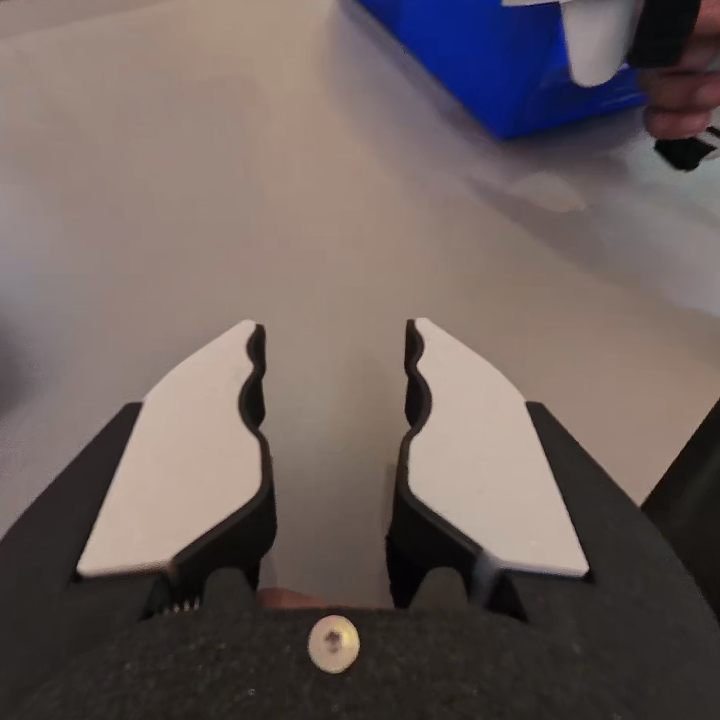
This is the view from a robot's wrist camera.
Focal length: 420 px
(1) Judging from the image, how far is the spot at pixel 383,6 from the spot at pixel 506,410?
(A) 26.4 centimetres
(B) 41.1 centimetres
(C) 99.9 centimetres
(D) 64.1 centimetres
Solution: B
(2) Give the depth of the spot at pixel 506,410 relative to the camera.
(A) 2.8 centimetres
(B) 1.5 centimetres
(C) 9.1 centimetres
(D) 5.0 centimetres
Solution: C
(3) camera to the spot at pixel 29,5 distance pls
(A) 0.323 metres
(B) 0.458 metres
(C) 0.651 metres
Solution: A
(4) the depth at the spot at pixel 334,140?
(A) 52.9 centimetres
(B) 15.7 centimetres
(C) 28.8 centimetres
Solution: C
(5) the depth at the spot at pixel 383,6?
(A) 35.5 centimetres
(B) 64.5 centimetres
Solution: A
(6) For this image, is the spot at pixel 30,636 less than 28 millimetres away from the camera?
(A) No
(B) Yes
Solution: A
